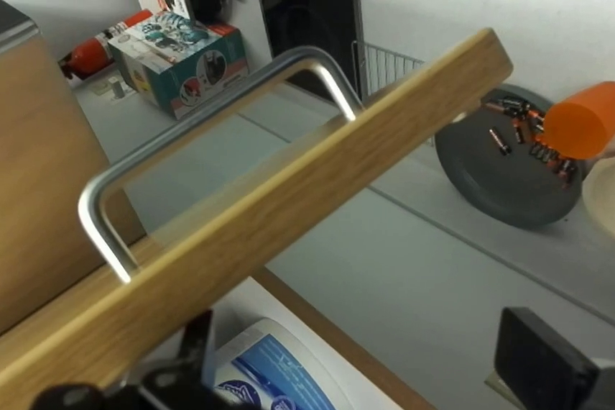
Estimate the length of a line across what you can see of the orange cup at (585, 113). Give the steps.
True size ≈ 7.6 cm
Edges: (575, 93), (603, 149)
Size in the image = √((603 - 575)² + (149 - 93)²) = 63 px
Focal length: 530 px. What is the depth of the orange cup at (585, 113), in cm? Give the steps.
Depth = focal length · true size / size in the image = 530 · 7.6 / 63 = 63.9 cm
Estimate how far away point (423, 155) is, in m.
1.046
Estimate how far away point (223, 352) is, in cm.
54.4
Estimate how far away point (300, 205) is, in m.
0.166
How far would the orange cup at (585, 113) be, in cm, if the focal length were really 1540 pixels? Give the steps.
Depth = focal length · true size / size in the image = 1540 · 7.6 / 63 = 185.8 cm
